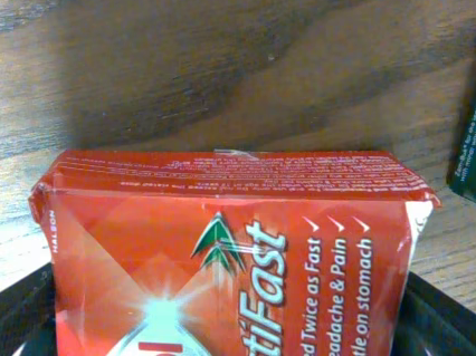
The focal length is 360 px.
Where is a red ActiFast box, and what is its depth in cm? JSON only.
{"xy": [231, 251], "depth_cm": 6.8}
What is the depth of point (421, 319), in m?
0.068
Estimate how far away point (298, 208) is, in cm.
6.7
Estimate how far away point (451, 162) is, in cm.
10.3
